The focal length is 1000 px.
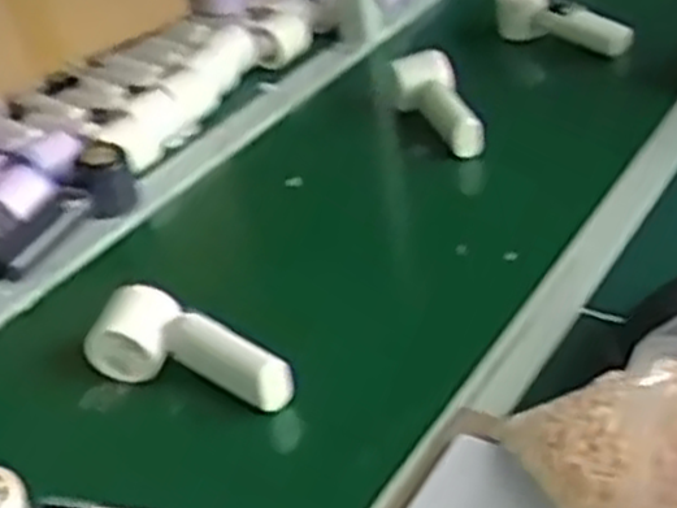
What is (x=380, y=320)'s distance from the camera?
48.94 inches

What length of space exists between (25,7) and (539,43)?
56.8cm

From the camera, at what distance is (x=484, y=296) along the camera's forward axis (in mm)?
1180

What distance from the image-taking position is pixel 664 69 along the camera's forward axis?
3.692ft

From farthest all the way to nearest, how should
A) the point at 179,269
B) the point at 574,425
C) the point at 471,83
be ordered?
the point at 471,83 → the point at 179,269 → the point at 574,425

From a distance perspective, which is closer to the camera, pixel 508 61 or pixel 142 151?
pixel 142 151

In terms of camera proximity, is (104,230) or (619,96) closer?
(104,230)

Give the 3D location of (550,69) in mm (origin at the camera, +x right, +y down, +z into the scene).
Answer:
(252, -219, 1192)

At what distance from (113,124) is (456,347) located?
0.48m

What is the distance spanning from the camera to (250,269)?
1.19m

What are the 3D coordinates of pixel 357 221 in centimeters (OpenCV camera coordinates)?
(2.4, -3.9, 123.1)

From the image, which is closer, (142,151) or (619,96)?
(142,151)

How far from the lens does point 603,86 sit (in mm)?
1168

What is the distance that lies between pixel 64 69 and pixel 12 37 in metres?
0.08

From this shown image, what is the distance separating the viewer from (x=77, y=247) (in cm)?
95.4

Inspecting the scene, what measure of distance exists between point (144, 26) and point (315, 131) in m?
0.26

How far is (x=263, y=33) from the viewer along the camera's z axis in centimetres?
122.6

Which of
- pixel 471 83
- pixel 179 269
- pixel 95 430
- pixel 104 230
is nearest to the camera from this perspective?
pixel 95 430

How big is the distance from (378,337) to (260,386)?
0.55 meters

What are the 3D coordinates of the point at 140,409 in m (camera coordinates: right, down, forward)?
(-0.150, 0.119, 0.771)

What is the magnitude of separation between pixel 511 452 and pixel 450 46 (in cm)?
76.1

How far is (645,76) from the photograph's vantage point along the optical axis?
1122mm

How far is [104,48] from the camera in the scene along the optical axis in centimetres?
126.0
